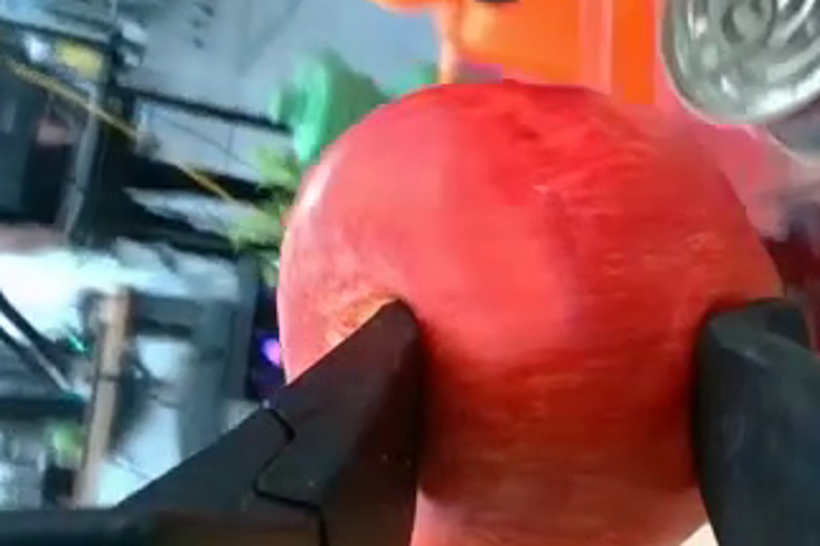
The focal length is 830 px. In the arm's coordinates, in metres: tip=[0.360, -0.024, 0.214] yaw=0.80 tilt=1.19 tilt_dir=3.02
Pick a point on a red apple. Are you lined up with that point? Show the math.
Red apple: pixel (514, 328)
Spot straight below the gripper: (544, 326)
Gap right in the image ≈ 0.008 m, ignoring height (the point only appears left of the landing spot because of the viewpoint)
Gap up in the image ≈ -0.004 m
Image right, in the arm's axes = (cos(yaw), sin(yaw)) = (cos(0.80), sin(0.80)) = (0.697, 0.717)
Image up, in the arm's axes = (-sin(yaw), cos(yaw)) = (-0.717, 0.697)
Move = gap right · image right + gap up · image up = 0.008 · (0.697, 0.717) + (-0.004) · (-0.717, 0.697) = (0.008, 0.003) m
New position = tip + move = (0.360, -0.024) + (0.008, 0.003) = (0.368, -0.021) m
Distance to move = √(0.008² + 0.003²) = 0.009 m
Lined up (within 0.02 m)? 0.009 < 0.02, so yes
